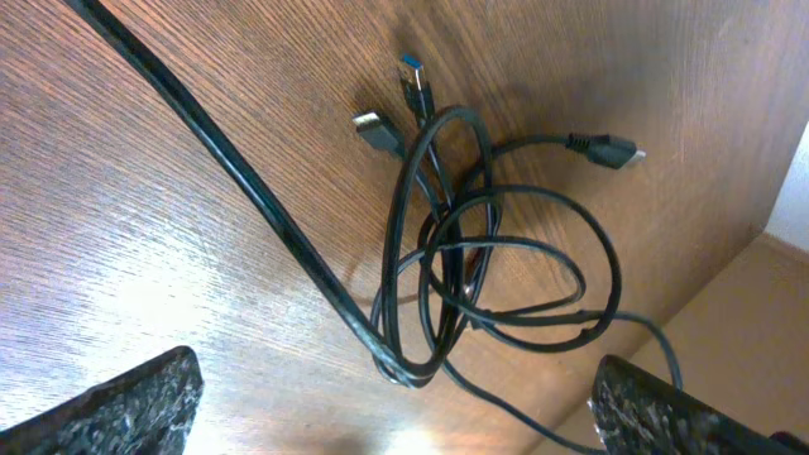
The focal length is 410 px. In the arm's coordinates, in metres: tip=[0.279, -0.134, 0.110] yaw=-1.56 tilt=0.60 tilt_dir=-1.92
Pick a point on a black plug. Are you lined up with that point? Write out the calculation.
Black plug: pixel (613, 152)
Spot straight below the gripper: (250, 156)
Offset right in the image ~ 0.221 m
Offset up in the image ~ -0.038 m
Image right, in the arm's axes = (cos(yaw), sin(yaw)) = (cos(-1.56), sin(-1.56)) = (0.011, -1.000)
Image up, in the arm's axes = (-sin(yaw), cos(yaw)) = (1.000, 0.011)
Move = offset right * image right + offset up * image up = 0.221 * (0.011, -1.000) + (-0.038) * (1.000, 0.011) = (-0.036, -0.221) m
New position = tip + move = (0.279, -0.134) + (-0.036, -0.221) = (0.243, -0.355) m
Length of the move = sqrt((-0.036)**2 + (-0.221)**2) = 0.224 m
Lined up (within 0.02 m)? 0.224 >= 0.02, so no
